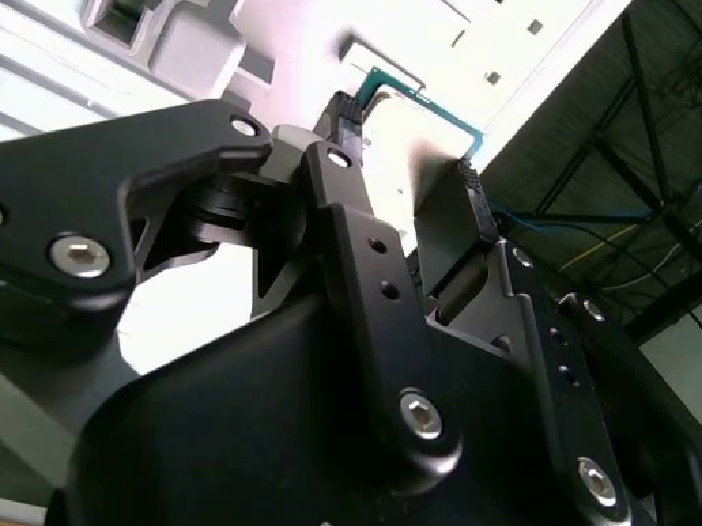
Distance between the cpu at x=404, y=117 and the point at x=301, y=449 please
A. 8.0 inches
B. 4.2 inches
B. 4.2 inches

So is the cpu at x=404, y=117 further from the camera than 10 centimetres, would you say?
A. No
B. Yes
B. Yes

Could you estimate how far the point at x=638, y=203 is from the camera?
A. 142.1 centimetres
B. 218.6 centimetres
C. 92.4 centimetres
A. 142.1 centimetres

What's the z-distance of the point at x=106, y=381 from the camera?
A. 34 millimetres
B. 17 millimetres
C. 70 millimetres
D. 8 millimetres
C. 70 millimetres

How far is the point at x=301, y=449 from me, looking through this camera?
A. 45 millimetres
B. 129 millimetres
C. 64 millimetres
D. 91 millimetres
C. 64 millimetres

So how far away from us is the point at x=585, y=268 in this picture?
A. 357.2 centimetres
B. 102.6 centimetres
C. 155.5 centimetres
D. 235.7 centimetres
C. 155.5 centimetres

